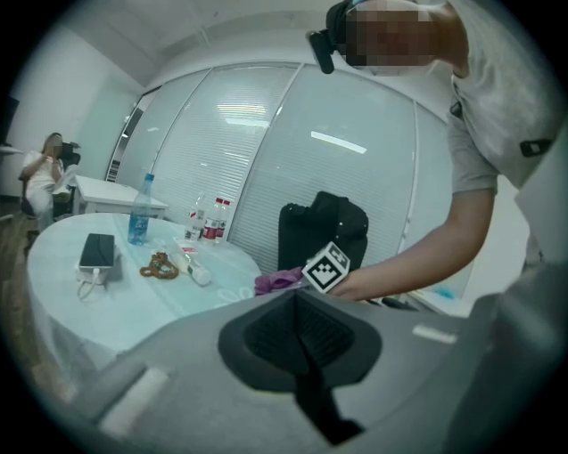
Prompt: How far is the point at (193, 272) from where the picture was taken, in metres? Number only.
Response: 0.300

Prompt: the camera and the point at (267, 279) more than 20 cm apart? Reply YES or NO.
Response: YES

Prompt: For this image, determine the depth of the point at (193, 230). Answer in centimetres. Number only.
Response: 54.4

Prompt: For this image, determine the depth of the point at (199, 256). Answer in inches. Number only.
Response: 17.6

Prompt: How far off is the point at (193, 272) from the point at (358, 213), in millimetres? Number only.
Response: 721

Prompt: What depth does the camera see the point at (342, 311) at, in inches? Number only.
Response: 2.6

